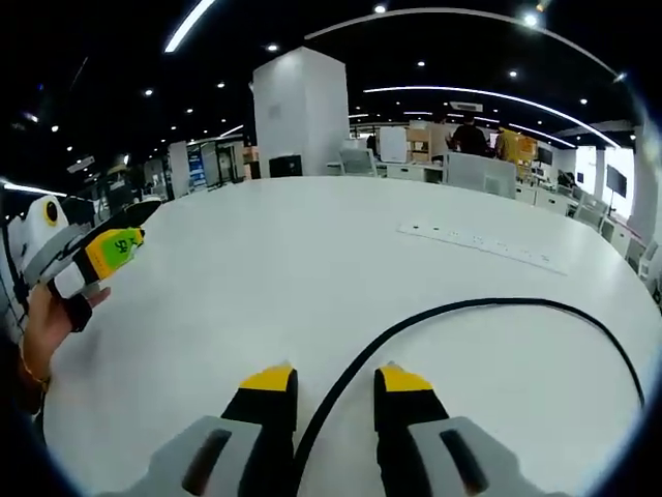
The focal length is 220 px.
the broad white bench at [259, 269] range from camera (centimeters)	25.3
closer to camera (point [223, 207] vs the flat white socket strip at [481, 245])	flat white socket strip at [481, 245]
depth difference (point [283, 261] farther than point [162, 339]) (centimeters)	11.9
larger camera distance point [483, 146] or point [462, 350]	point [483, 146]
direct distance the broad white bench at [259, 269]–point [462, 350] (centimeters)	22.8
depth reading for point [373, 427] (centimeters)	9.3
